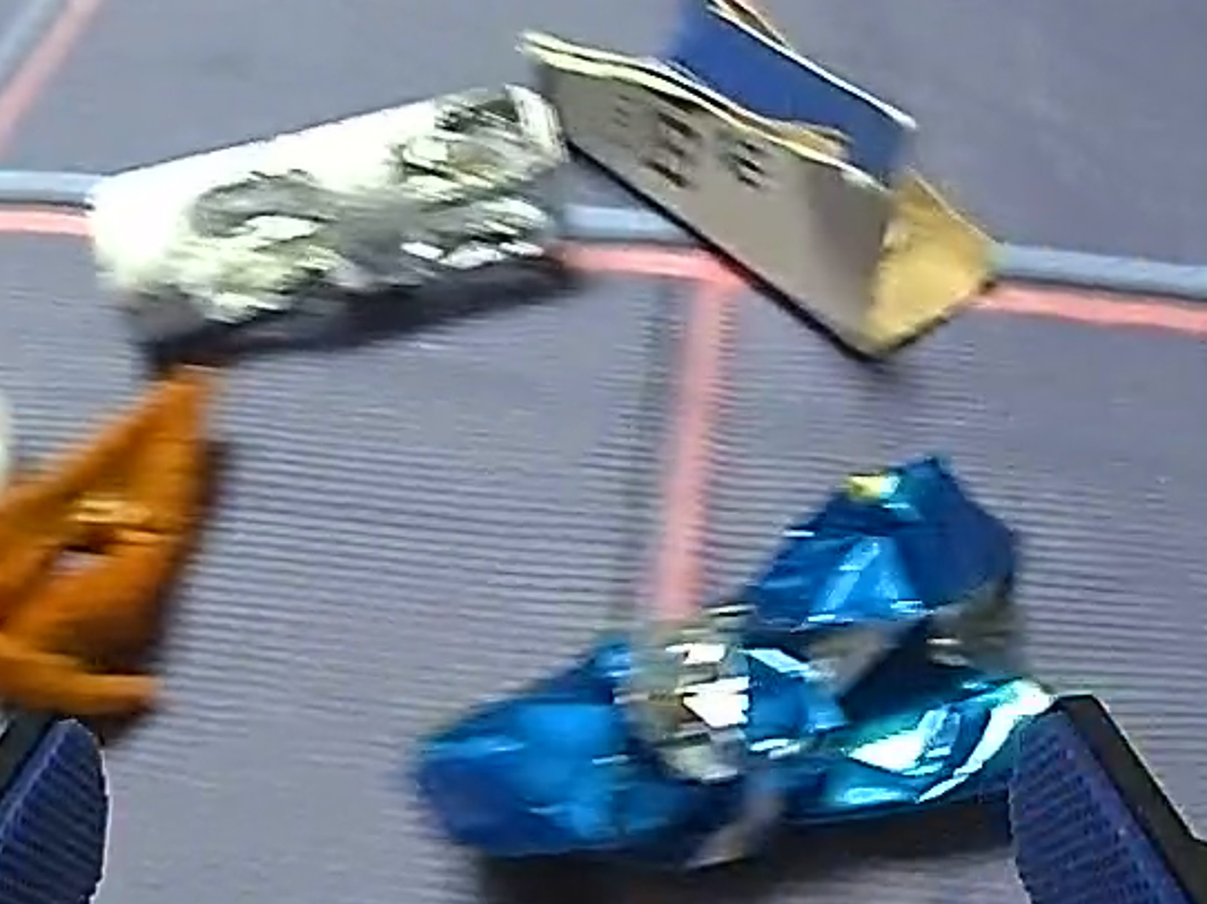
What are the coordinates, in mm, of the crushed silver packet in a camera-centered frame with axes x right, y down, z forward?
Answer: -36, -22, 211
